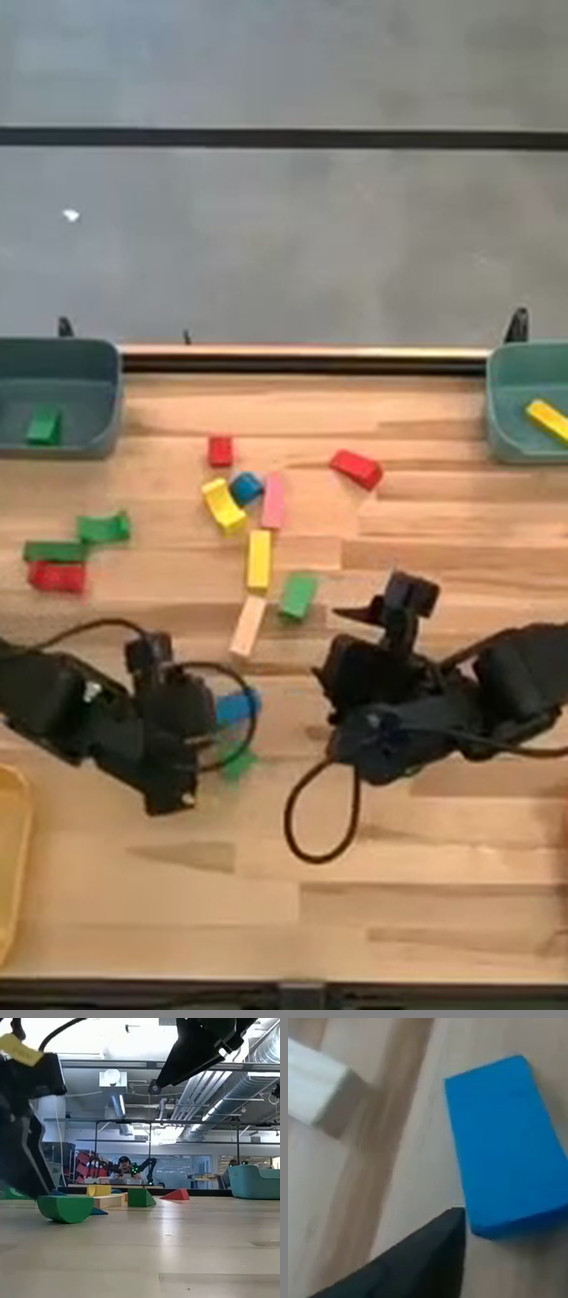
Work out how far the blue bar block @ (510, 1162) is from the camera's viewpoint. Tell me briefly.
Answer: The blue bar block @ (510, 1162) sits 109 mm from the camera.
Distance of the point at (553, 1051) from the lens? Answer in a sentence.
Answer: From the lens, the point at (553, 1051) is about 136 mm away.
How much distance lies between the point at (288, 1174) and the blue bar block @ (510, 1162), point to point? Answer in a sentence.
Answer: A straight line from the point at (288, 1174) to the blue bar block @ (510, 1162) would be 86 mm long.
